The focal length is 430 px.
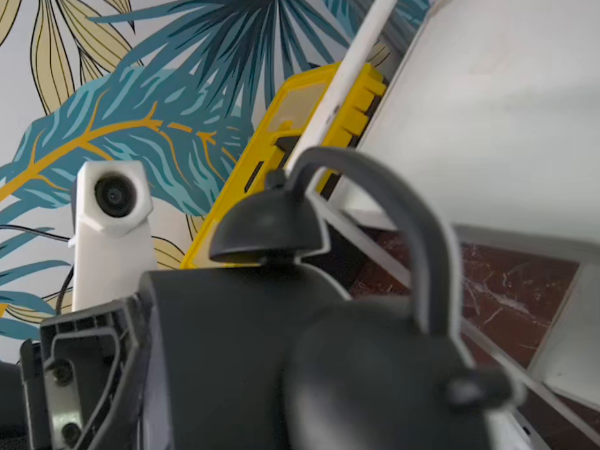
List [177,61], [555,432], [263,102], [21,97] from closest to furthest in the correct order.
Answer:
[555,432], [21,97], [177,61], [263,102]

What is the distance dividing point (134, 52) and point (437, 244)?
62.1cm

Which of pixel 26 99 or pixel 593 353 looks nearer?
pixel 593 353

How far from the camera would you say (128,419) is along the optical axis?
0.122m

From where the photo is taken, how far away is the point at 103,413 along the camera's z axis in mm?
126

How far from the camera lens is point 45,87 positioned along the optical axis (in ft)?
1.720

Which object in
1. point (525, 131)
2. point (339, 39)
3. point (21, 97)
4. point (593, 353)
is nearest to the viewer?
point (525, 131)

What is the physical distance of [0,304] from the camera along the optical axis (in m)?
0.518

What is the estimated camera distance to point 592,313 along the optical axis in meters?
0.278

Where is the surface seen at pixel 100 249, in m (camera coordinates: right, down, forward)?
(-0.098, 0.011, 0.196)

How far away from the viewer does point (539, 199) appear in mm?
127

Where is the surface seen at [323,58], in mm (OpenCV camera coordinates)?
(29, -263, 783)

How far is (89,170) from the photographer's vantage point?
0.195 m

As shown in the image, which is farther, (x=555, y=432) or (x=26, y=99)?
(x=26, y=99)

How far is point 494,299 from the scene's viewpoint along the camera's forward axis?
499 millimetres

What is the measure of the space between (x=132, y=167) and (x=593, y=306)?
25.6cm

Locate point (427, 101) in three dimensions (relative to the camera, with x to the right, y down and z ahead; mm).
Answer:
(43, -41, 175)

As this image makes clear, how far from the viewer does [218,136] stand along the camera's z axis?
0.683m

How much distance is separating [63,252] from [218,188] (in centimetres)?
25.8

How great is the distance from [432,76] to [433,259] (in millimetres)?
121

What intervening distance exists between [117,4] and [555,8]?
0.572 m

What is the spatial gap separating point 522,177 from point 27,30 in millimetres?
594

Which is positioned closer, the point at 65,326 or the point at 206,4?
the point at 65,326
